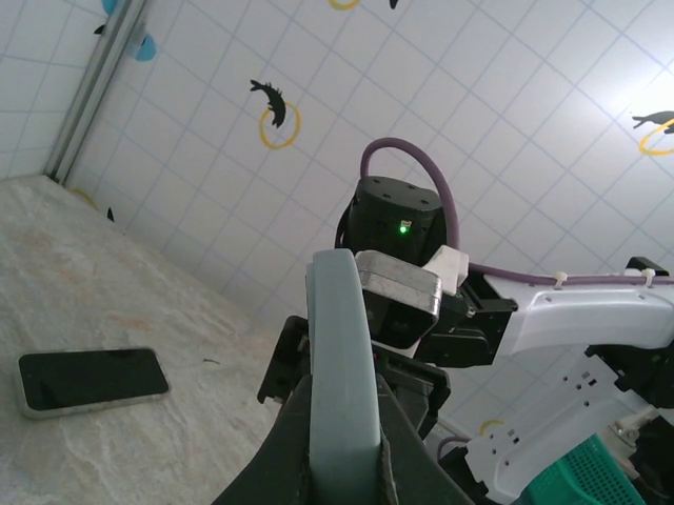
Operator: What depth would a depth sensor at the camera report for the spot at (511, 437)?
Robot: about 47.4 centimeters
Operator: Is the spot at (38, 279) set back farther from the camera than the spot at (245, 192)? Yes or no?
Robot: no
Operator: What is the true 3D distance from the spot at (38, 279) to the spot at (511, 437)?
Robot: about 60.5 centimeters
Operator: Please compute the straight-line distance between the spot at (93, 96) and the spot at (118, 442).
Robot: about 55.9 centimeters
